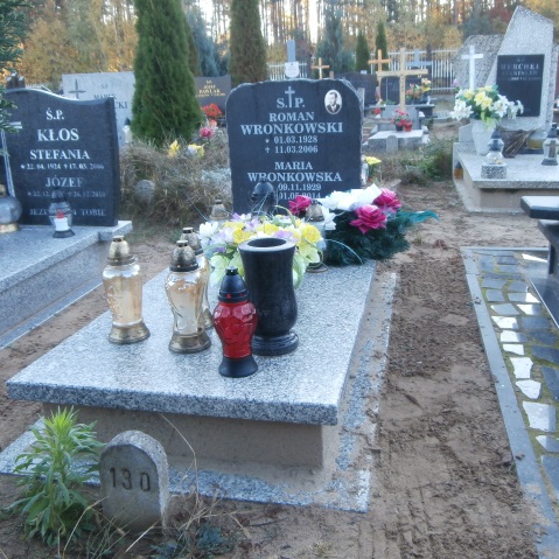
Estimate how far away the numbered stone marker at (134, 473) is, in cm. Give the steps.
Edges: (134, 429), (134, 530)
True span parallel to the image plane ≈ 24.6 cm
Span in the image = 530 - 429 = 101 px
Focal length ≈ 520 px
Distance from the camera = focal length * true span / span in the image = 520 * 24.6 / 101 = 126.7 cm
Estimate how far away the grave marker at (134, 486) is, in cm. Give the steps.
Edges: (134, 429), (134, 530)
True span parallel to the image plane ≈ 24.6 cm
Span in the image = 530 - 429 = 101 px
Distance from the camera = focal length * true span / span in the image = 520 * 24.6 / 101 = 126.7 cm
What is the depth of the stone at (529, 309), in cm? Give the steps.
Edges: (517, 307), (539, 307)
True span parallel to the image plane ≈ 11.3 cm
Span in the image = 539 - 517 = 22 px
Distance from the camera = focal length * true span / span in the image = 520 * 11.3 / 22 = 267.1 cm
